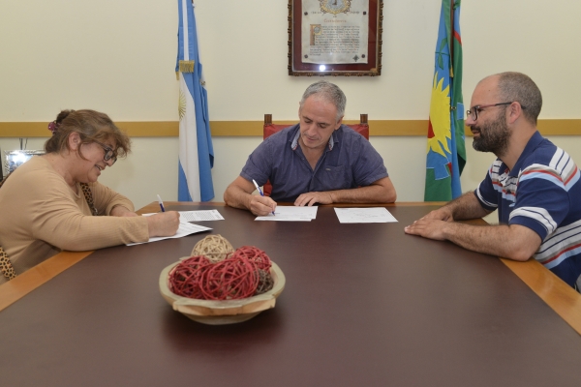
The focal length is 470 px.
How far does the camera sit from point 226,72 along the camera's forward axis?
11.4ft

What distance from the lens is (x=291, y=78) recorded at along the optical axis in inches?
137

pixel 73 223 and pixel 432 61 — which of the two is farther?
pixel 432 61

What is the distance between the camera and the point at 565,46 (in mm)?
3408

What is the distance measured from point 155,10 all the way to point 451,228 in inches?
111

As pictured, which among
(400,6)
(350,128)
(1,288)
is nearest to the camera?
(1,288)

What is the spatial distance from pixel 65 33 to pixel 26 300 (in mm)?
2987

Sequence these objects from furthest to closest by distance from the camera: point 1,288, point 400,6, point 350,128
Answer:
point 400,6 → point 350,128 → point 1,288

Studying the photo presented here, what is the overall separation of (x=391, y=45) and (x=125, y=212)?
7.68 ft

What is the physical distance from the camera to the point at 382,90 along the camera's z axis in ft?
11.4

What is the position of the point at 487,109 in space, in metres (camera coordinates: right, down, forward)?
(0.74, -0.32, 1.76)

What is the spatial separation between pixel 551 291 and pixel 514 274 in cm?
14

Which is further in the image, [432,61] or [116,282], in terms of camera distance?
[432,61]

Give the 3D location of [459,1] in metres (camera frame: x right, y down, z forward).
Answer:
(1.12, -1.28, 3.10)

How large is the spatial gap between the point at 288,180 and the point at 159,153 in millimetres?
1528

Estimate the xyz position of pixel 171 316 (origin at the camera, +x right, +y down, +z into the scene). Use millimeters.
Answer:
(-256, 266, 1007)

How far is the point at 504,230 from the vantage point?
56.2 inches

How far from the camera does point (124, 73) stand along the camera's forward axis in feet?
11.5

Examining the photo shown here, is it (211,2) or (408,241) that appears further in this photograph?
(211,2)

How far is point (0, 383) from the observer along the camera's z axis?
762 mm

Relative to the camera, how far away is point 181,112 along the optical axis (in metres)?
3.28

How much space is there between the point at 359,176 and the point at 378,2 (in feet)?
5.04

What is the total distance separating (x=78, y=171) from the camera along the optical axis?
1.76 metres
